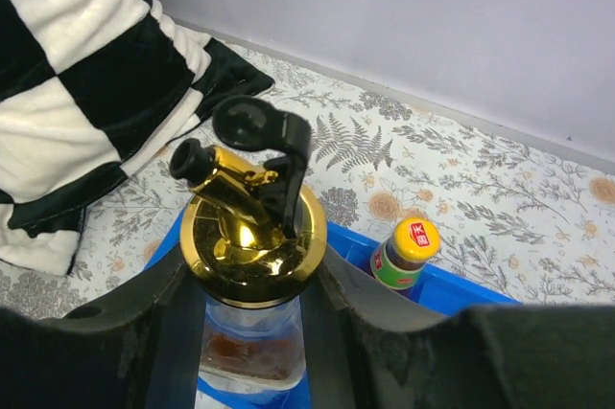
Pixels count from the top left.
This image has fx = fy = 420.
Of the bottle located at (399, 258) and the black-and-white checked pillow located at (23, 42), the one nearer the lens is the bottle.
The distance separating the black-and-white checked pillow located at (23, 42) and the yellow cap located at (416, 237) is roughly 426 millimetres.
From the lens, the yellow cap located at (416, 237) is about 300 millimetres away.
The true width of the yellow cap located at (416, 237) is 33 millimetres.
